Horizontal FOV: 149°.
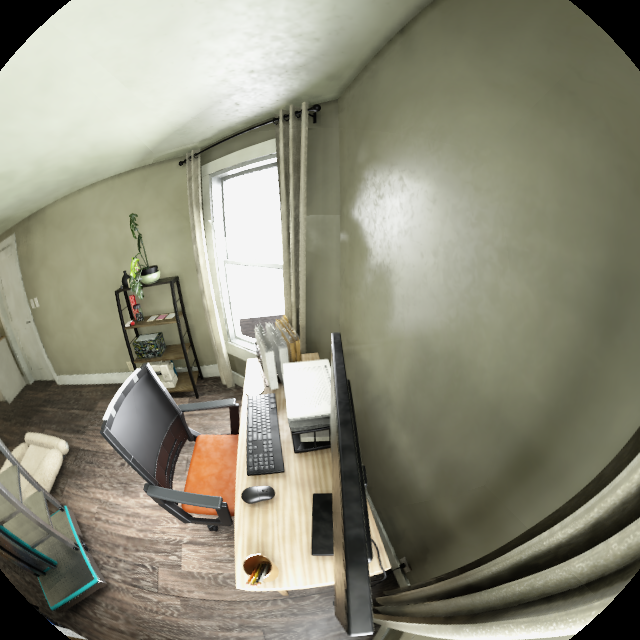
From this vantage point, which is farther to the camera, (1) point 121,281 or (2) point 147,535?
(1) point 121,281

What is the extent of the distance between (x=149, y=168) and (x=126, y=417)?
79.61 inches

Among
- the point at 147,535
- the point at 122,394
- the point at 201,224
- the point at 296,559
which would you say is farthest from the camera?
the point at 201,224

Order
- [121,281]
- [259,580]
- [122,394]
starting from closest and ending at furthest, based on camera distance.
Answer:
[259,580] → [122,394] → [121,281]

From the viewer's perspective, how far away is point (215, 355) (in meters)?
2.15

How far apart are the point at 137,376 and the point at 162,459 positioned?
38.4 centimetres

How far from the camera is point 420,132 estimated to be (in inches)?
18.14

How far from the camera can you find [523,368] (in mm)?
316

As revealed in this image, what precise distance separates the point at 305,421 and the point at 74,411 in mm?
2893

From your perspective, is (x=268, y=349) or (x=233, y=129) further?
(x=233, y=129)

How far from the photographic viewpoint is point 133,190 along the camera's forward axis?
1512mm

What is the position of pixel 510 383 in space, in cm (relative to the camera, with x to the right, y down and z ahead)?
(35.2, 11.7, 34.5)

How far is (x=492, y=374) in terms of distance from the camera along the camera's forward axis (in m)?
0.39

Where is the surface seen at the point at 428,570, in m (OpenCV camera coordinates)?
(0.413, 0.954, 0.507)

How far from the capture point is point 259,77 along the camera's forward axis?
0.64 m

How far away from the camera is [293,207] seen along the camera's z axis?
3.776 ft

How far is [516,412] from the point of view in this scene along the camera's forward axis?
32.5 centimetres

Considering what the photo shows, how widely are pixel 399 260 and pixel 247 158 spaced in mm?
1244

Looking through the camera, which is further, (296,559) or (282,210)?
(282,210)

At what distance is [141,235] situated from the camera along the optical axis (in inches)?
67.01

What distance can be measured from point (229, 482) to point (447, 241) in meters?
1.21

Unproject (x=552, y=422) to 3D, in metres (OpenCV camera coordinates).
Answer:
(0.379, 0.167, 0.243)

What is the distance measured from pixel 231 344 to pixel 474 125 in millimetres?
2166
